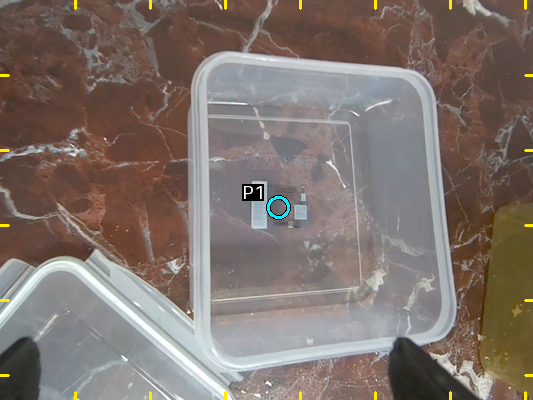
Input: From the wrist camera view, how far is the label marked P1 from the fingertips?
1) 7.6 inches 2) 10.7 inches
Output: 1
